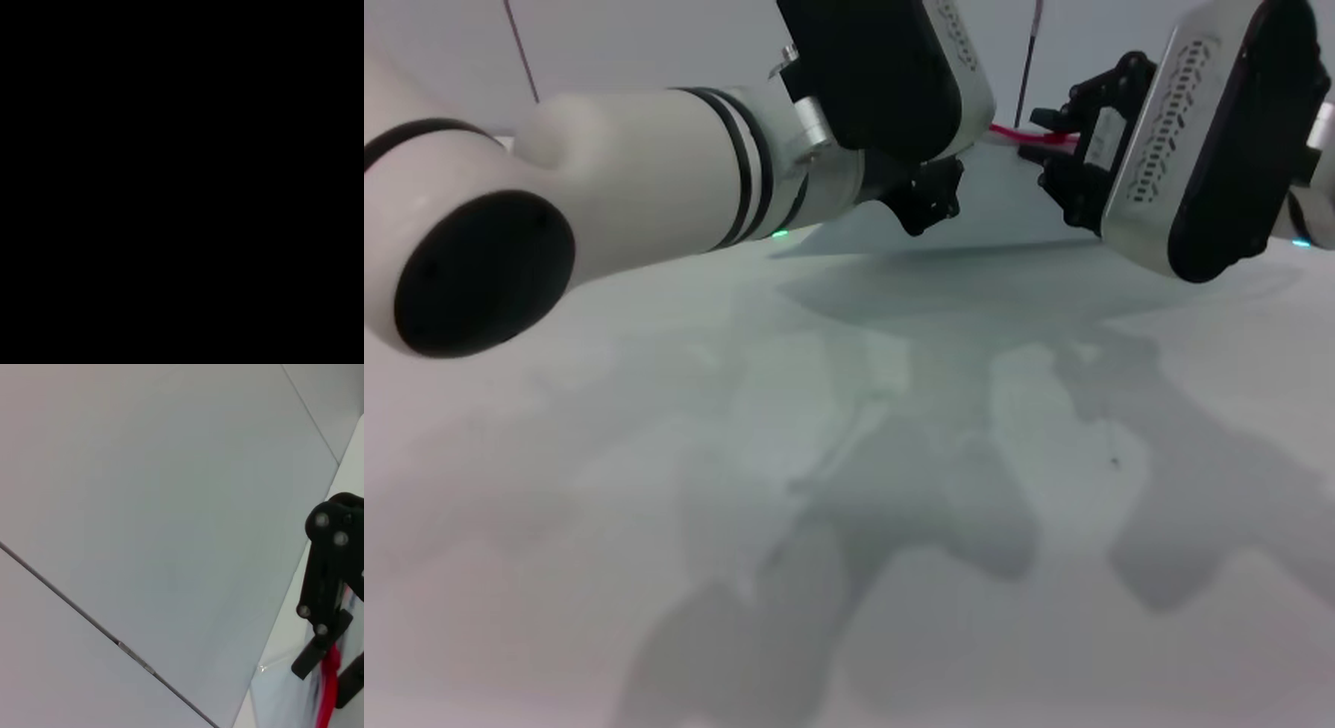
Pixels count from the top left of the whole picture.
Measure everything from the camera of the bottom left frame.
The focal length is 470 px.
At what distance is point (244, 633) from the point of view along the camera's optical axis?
0.47 metres

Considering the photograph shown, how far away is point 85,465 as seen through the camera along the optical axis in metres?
0.36

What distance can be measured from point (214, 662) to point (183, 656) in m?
0.04

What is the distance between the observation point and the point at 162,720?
0.39 m

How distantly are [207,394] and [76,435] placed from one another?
16.1cm

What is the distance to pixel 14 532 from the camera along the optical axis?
1.052ft

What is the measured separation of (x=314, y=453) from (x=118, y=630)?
14.05 inches

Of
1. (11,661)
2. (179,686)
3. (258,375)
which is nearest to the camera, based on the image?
(11,661)

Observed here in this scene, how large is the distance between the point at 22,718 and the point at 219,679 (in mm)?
193

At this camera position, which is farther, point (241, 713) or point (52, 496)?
point (241, 713)

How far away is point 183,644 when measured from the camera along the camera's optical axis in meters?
0.42

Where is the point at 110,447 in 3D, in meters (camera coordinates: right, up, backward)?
(-0.057, 0.078, -0.378)

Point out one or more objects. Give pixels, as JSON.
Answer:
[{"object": "red strip", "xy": [327, 690]}]

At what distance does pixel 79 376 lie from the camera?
364 millimetres

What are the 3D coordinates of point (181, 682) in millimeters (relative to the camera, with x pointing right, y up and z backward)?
(-1, -119, -412)

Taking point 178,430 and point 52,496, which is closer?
point 52,496

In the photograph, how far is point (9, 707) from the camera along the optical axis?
0.31m

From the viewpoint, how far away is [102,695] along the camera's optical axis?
14.04 inches
